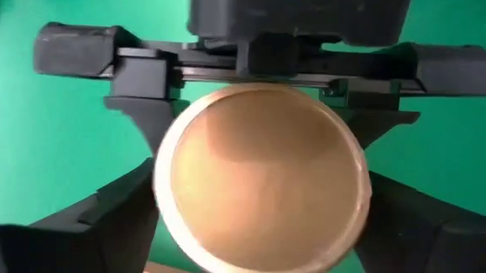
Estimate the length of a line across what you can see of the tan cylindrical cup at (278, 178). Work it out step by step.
Real size: about 6.2 cm
Edge pixels: (154, 178), (369, 178)
Size in the image = 369 - 154 = 215 px
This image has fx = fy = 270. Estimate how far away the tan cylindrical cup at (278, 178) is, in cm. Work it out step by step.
Distance = focal length * real size / size in the image = 270 * 6.2 / 215 = 7.8 cm
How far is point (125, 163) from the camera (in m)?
0.319
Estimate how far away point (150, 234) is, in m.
0.090
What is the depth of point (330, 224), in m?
0.075
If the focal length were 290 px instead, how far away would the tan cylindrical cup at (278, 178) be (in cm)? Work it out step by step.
Distance = focal length * real size / size in the image = 290 * 6.2 / 215 = 8.4 cm
